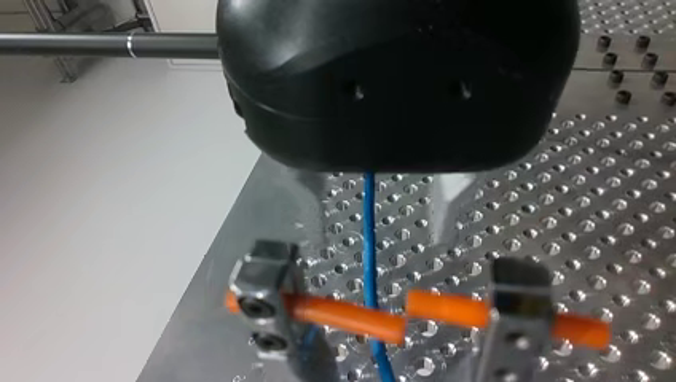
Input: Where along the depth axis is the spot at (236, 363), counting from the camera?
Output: Around 0.233 m
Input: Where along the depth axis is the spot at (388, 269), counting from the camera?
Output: Around 0.260 m
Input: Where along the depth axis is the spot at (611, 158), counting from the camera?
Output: Around 0.313 m
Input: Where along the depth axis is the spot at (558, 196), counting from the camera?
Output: Around 0.293 m
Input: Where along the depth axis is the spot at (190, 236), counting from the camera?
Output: Around 1.283 m
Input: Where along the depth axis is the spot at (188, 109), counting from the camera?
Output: Around 1.711 m
